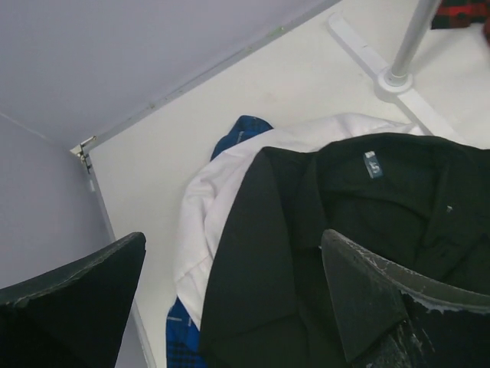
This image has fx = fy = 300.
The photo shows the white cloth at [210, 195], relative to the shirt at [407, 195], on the left.
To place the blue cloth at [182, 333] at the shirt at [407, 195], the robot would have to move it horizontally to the right in the image.
